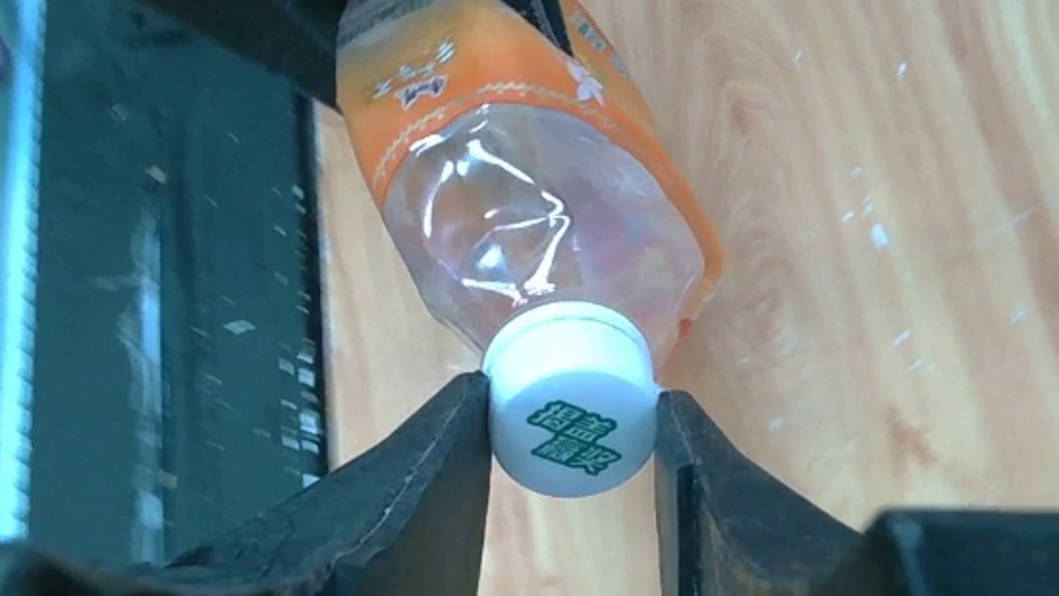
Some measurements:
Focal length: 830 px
[request] Compare the bottle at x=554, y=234 and the white cap at x=564, y=359. Which is longer in real life?
[reply] the bottle
[request] If the white cap at x=564, y=359 were slid to the bottle, which way would it move in the image, down or up?
[reply] up
